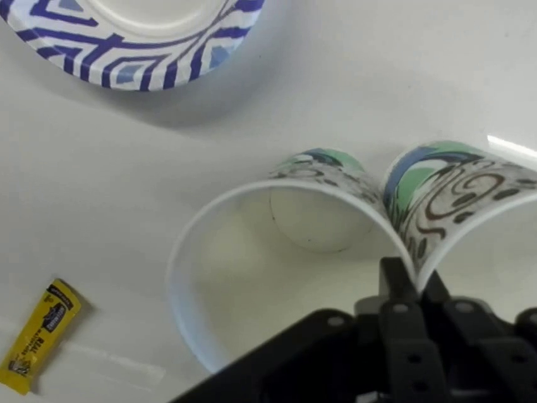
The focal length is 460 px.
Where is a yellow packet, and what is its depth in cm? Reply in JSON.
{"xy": [37, 337], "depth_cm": 33.0}
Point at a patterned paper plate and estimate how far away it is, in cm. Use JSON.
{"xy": [171, 60], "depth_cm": 22.8}
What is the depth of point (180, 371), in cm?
34.1
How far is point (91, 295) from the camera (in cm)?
32.3
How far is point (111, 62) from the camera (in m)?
0.231
